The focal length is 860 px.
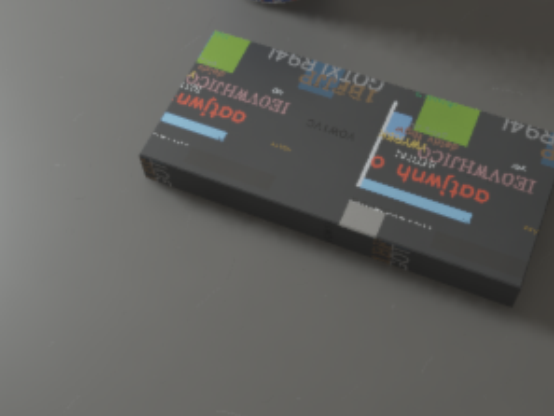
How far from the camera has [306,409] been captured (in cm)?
39.3

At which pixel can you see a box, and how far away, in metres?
(360, 165), 0.433 metres

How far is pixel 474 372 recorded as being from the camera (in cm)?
39.9

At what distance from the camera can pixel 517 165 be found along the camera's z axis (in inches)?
16.91

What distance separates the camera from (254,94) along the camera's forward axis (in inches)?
18.06

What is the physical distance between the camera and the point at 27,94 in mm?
494

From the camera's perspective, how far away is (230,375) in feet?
1.319

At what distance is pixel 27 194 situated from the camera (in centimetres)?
45.8
